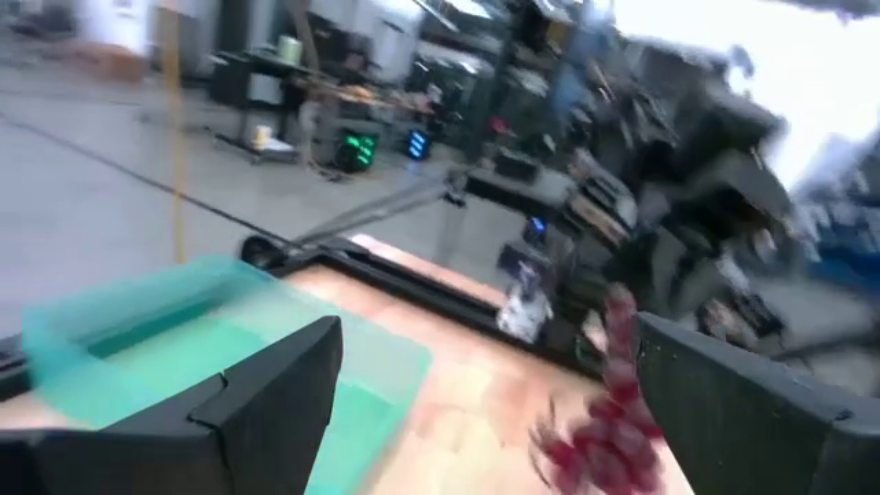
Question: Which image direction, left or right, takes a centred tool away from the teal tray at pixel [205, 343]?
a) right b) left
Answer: a)

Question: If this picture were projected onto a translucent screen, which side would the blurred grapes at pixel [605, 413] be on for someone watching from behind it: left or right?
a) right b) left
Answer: b)

